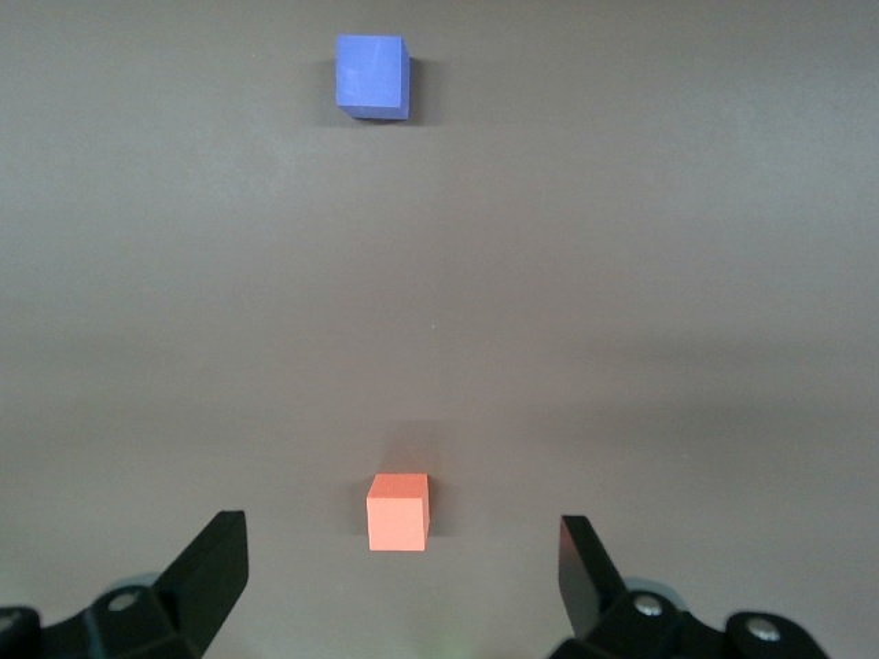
If the photo is rotated 90 degrees clockwise, which ends up farther right: the blue block located at (371, 62) or the orange block located at (398, 508)?
Answer: The blue block.
In a NumPy image array indexed as img[row, col] with row 0 at the top, is the row index of the orange block located at (398, 508) larger than that of the blue block located at (371, 62)?
Answer: Yes.
